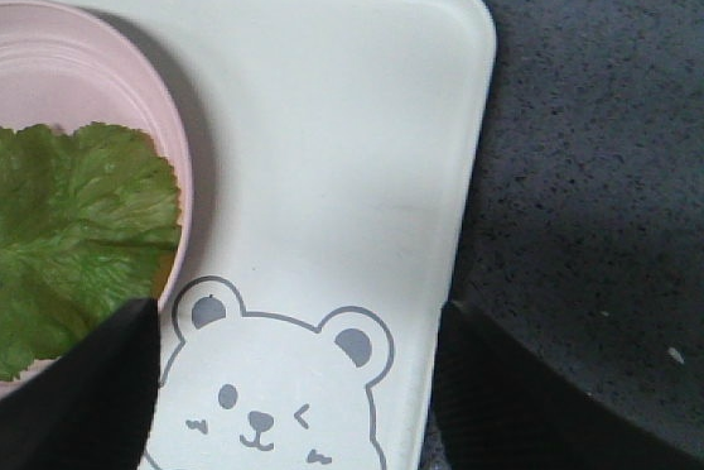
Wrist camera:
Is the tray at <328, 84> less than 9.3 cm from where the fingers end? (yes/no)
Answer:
No.
